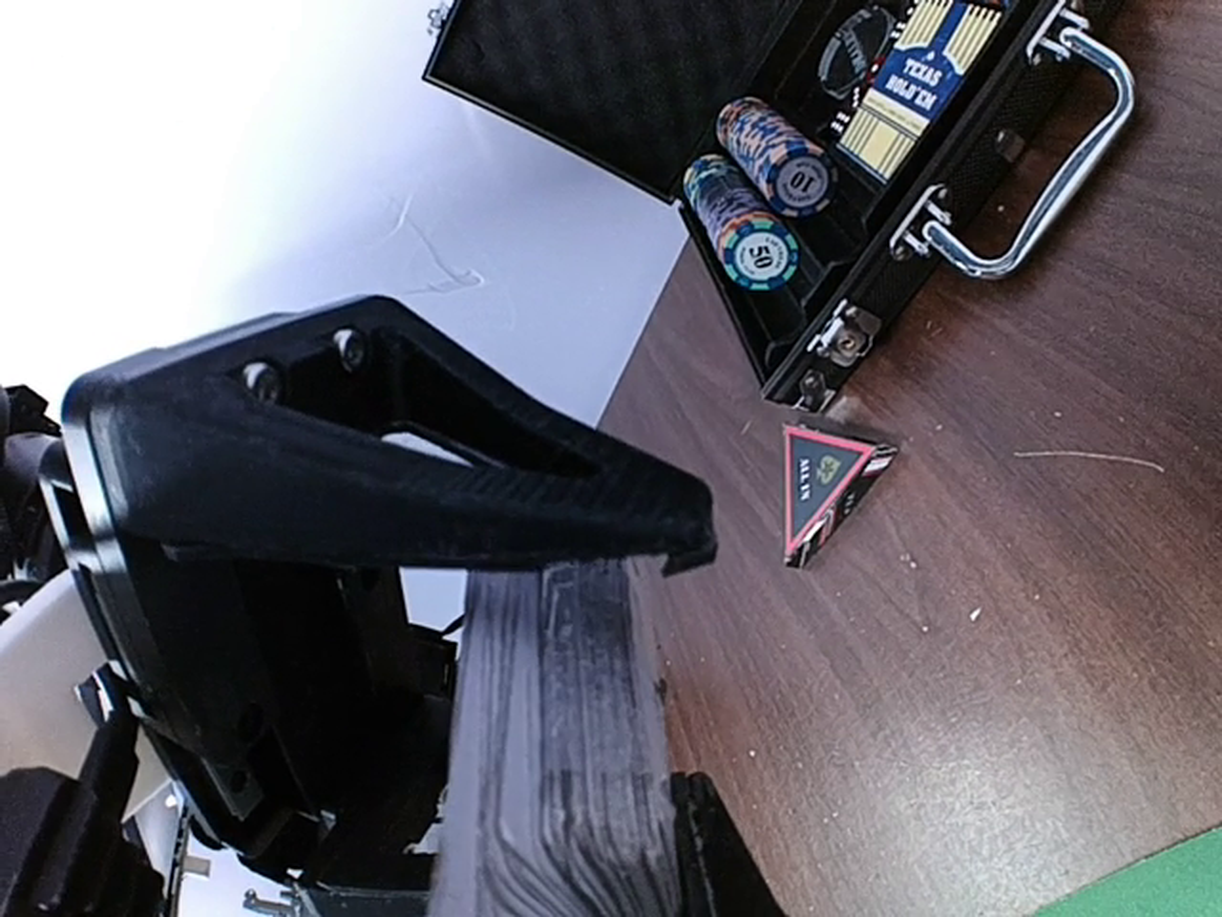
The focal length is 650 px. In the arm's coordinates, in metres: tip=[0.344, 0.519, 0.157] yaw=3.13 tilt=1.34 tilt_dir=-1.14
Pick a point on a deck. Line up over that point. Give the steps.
Deck: pixel (554, 765)
Spot straight below the gripper: (1048, 778)
Error right in the picture ≈ 0.025 m (as if seen from straight overhead; perspective puts the point's pixel left of the landing spot)
Error up in the picture ≈ 0.000 m
Picture right, in the arm's axes = (cos(yaw), sin(yaw)) = (cos(3.13), sin(3.13)) = (-1.000, 0.012)
Picture up, in the arm's axes = (-sin(yaw), cos(yaw)) = (-0.012, -1.000)
Move = error right · picture right + error up · picture up = 0.025 · (-1.000, 0.012) + 0.000 · (-0.012, -1.000) = (-0.025, 0.000) m
Goal = tip + move = (0.344, 0.519) + (-0.025, 0.000) = (0.319, 0.519) m
Distance to move = √((-0.025)² + 0.000²) = 0.025 m
Lined up before the move (within 0.02 m)? 0.025 ≥ 0.02, so no
